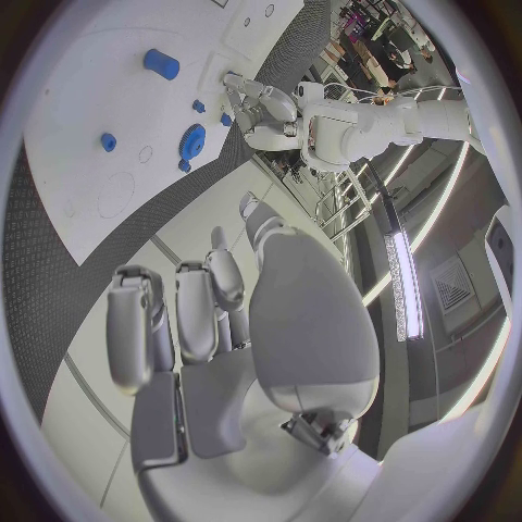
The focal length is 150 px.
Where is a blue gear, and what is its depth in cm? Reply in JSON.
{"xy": [193, 141], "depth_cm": 21.7}
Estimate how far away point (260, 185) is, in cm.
127.0
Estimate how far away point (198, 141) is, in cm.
22.5
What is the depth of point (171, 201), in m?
0.321
